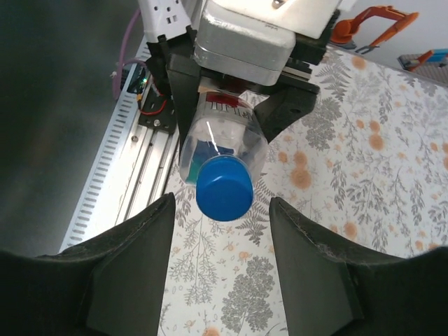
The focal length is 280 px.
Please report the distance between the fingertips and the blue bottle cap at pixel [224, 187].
1.5 cm.
